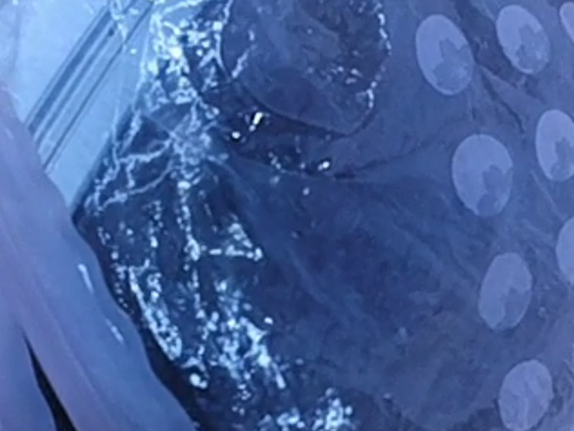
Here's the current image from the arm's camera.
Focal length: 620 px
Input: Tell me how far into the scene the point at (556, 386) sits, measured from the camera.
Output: The point at (556, 386) sits about 19.4cm away.
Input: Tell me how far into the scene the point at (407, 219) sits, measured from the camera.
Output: The point at (407, 219) sits about 17.1cm away.
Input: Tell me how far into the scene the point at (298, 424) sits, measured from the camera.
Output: The point at (298, 424) sits about 14.8cm away.
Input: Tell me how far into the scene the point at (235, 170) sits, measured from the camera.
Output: The point at (235, 170) sits about 14.9cm away.
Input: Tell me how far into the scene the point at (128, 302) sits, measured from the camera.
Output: The point at (128, 302) sits about 13.3cm away.
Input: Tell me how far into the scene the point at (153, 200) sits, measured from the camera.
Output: The point at (153, 200) sits about 13.9cm away.
